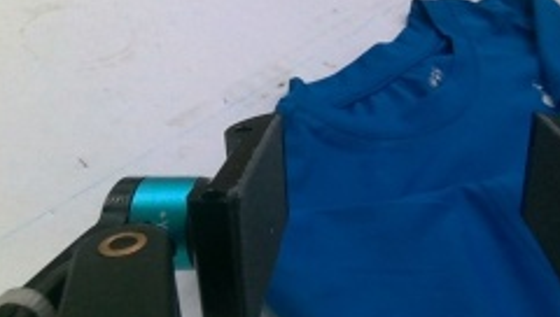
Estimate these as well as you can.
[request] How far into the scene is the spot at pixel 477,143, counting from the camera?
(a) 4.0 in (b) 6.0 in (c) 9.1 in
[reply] c
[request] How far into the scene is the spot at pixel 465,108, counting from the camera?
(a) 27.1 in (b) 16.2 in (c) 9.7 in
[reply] c
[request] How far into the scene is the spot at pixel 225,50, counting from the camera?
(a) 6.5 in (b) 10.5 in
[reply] b
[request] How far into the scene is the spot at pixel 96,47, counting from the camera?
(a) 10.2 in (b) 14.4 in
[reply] a
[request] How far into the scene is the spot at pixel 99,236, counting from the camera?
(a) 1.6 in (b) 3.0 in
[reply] b
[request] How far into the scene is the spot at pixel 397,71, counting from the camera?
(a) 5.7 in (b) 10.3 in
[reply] b
